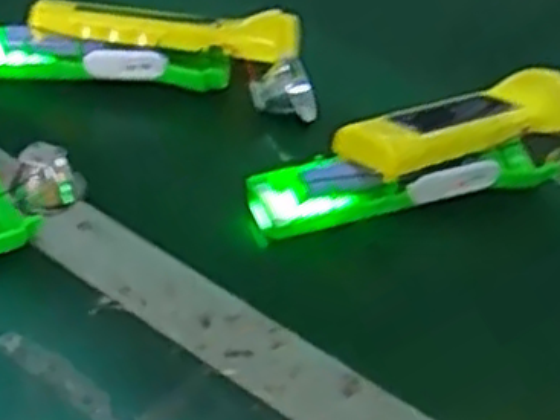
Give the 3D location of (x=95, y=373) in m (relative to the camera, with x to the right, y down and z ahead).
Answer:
(-0.087, 0.078, 0.451)

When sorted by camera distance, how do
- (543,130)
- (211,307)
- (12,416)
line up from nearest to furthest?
(12,416) < (211,307) < (543,130)

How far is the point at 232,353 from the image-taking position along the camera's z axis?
46.1cm

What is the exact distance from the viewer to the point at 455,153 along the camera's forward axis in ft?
1.785

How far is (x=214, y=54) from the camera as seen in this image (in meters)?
0.618

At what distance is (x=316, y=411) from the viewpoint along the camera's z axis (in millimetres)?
445

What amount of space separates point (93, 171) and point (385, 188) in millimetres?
223

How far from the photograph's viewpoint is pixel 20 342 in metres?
0.458

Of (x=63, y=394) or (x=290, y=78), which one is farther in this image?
(x=290, y=78)

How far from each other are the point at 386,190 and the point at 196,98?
16.0 centimetres

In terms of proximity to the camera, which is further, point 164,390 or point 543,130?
point 543,130

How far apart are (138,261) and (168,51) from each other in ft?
0.545

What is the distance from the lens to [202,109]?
0.636m

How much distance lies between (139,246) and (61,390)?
0.105 m

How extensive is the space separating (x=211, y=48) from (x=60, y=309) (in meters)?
0.220

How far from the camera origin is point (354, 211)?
53.9cm

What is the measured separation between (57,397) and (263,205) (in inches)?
6.57

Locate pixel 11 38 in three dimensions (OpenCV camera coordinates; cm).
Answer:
(-17.5, -11.2, 62.0)

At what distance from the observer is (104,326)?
1.546 feet

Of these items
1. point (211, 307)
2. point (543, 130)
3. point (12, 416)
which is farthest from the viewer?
point (543, 130)

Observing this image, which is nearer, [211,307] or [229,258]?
[211,307]

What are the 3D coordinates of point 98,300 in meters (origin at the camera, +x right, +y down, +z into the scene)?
(-0.091, 0.045, 0.480)

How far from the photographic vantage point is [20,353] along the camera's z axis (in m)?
0.453
